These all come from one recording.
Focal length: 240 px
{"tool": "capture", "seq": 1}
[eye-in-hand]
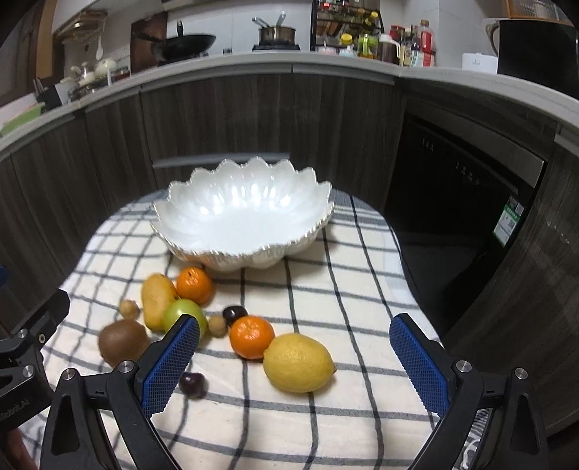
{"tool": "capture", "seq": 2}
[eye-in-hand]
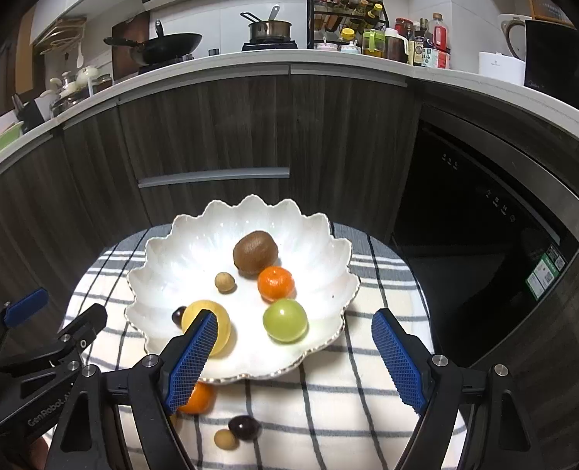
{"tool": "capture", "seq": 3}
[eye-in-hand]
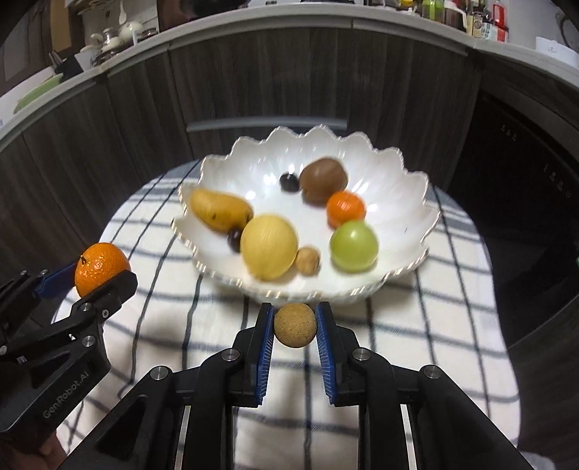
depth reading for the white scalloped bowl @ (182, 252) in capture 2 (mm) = 339
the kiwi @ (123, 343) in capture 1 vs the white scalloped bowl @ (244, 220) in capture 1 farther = white scalloped bowl
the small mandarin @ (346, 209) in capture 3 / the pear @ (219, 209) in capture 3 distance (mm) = 138
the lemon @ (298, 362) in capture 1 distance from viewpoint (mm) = 173
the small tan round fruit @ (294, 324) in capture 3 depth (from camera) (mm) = 105
